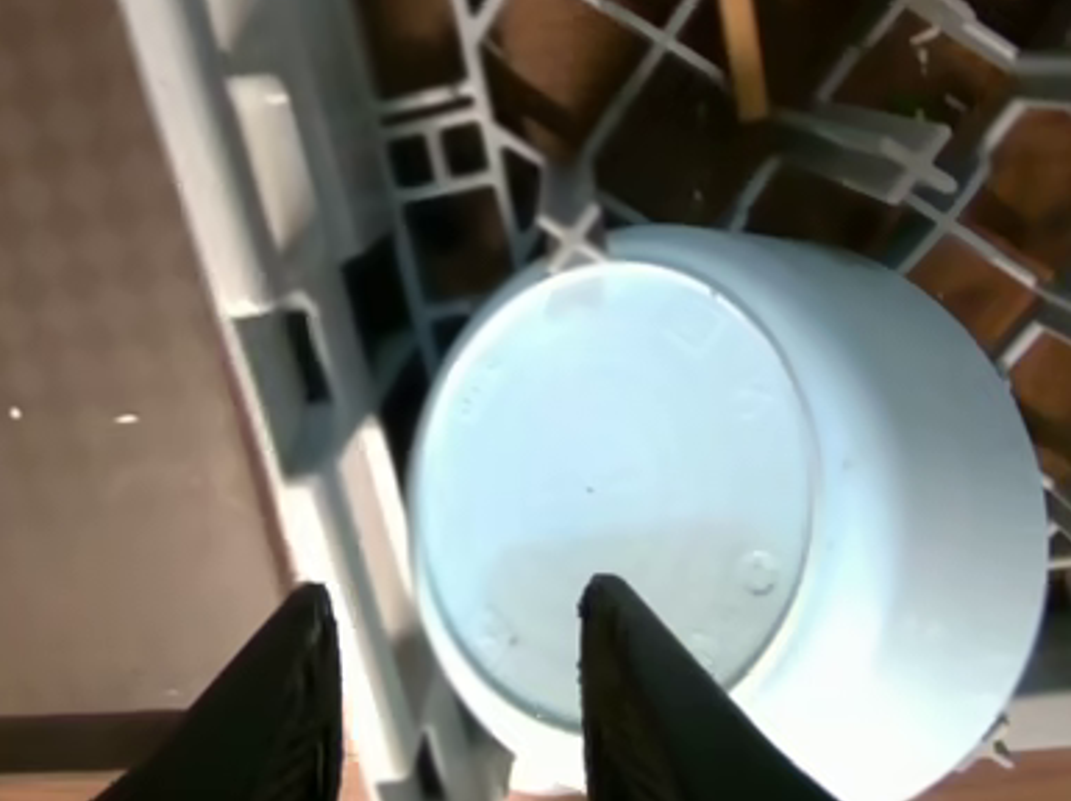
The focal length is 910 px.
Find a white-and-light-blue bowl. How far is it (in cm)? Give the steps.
Pixel: (674, 496)
Opposite edges: (413, 483), (1044, 547)
Apparent size = sqrt((1044 - 413)**2 + (547 - 483)**2) = 634 px
Physical size ~ 10.6 cm
Depth = focal length * physical size / apparent size = 910 * 10.6 / 634 = 15.2 cm
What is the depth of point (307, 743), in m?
0.08
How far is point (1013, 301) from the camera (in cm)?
22.0
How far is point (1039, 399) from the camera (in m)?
0.22
